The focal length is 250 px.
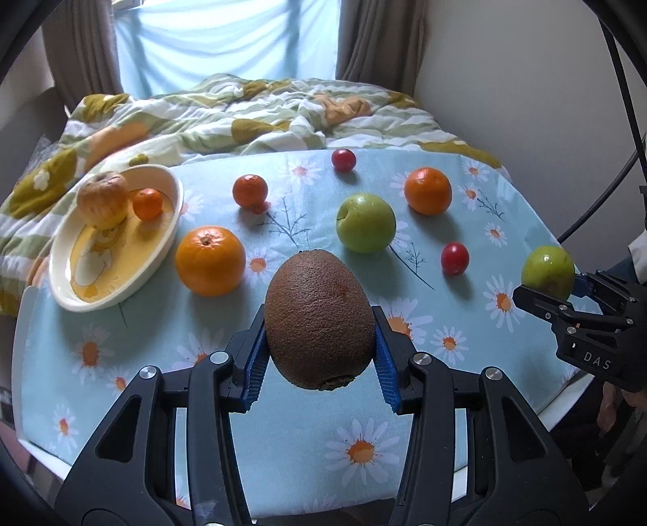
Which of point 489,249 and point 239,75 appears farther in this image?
point 239,75

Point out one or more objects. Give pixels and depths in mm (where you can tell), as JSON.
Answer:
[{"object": "rumpled quilt", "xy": [251, 113]}, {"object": "yellowish apple", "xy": [103, 198]}, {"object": "small mandarin", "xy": [148, 203], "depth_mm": 216}, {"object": "brown kiwi", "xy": [320, 320], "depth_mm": 91}, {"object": "cream oval dish", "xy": [162, 243], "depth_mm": 182}, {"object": "table", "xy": [283, 437], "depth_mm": 136}]

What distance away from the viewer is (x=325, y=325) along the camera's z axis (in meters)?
0.090

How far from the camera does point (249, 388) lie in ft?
0.228

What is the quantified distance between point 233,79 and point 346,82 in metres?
0.573

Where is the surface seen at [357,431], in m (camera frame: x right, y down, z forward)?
(0.026, 0.132, 0.142)

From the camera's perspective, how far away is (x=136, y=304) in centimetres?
18.3

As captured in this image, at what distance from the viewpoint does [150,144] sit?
0.575 metres

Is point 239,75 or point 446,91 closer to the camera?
point 446,91

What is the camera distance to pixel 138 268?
0.645 ft

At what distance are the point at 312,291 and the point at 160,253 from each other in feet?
0.523

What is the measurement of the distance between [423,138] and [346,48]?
2.719 feet

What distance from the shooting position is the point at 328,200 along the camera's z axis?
0.278 m

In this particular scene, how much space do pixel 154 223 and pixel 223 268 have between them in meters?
0.134

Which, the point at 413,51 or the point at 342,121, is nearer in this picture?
the point at 342,121

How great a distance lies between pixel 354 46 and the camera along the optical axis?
102.4cm

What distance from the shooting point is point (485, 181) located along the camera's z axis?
33.7 cm

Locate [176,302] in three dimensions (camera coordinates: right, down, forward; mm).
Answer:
(-129, 49, 190)
